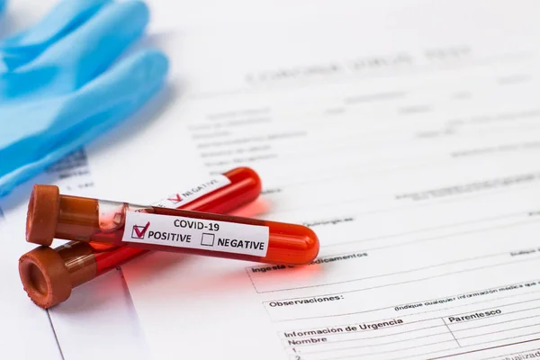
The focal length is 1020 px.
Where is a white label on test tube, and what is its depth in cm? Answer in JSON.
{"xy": [196, 233], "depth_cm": 30.1}
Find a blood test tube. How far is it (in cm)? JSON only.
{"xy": [164, 228], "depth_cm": 29.7}
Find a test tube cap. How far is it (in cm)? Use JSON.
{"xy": [42, 214], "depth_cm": 28.2}
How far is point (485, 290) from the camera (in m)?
0.323
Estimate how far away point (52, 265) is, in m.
0.291
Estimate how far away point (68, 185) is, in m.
0.351
